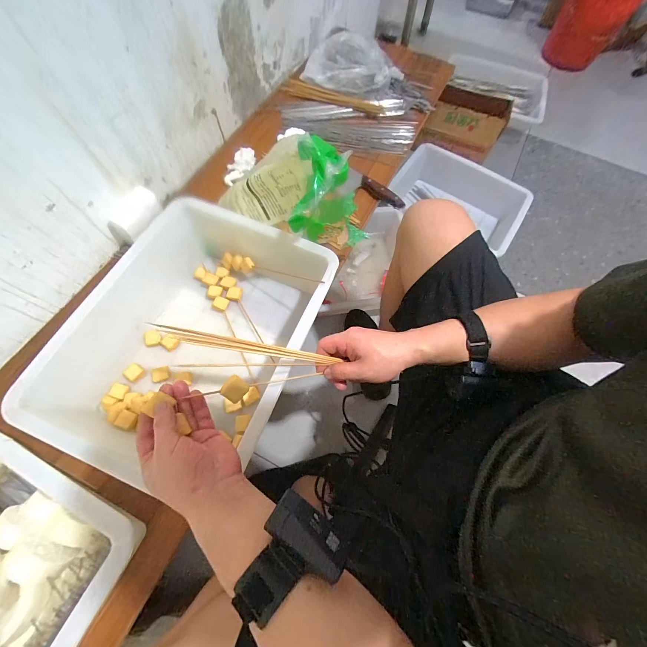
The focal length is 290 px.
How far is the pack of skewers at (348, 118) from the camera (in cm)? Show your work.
Edges: (280, 108), (416, 132)
Real span ≈ 37.5 cm
Span in the image = √((416 - 280)² + (132 - 108)²) = 138 px
Depth = focal length × real span / span in the image = 290 × 37.5 / 138 = 78.8 cm
